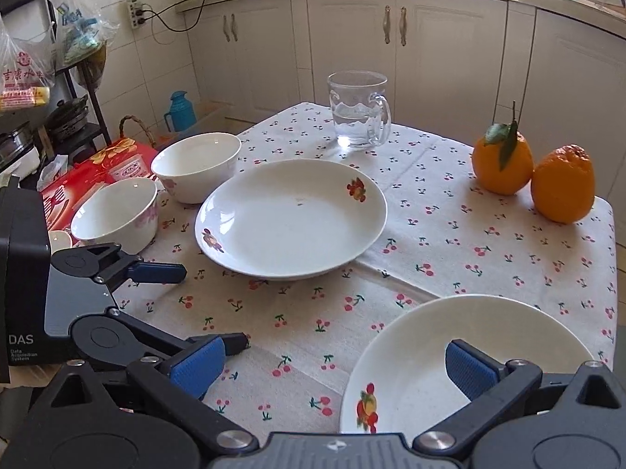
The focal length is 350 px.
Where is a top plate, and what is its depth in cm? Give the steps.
Position in the image: (297, 217)
Edges: (196, 230), (386, 209)
Apparent span = √((386 − 196)² + (230 − 209)²) = 191 px
True span ≈ 17.8 cm
Distance from the camera = focal length × true span / apparent span = 350 × 17.8 / 191 = 32.6 cm
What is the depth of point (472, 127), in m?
1.041
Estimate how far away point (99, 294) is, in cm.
18.7
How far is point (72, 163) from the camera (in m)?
1.160
